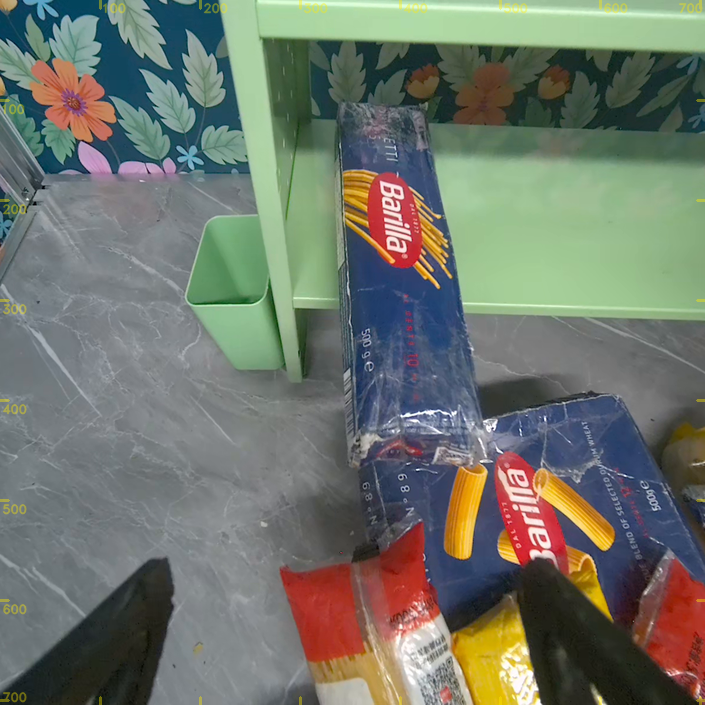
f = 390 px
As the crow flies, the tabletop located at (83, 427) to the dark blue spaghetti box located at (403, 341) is 30.8 cm.
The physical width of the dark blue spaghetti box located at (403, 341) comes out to 6.8 cm.
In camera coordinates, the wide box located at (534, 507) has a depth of 26.1 cm.
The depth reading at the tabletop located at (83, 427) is 34.8 cm.
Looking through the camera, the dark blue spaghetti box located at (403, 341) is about 19.8 cm away.
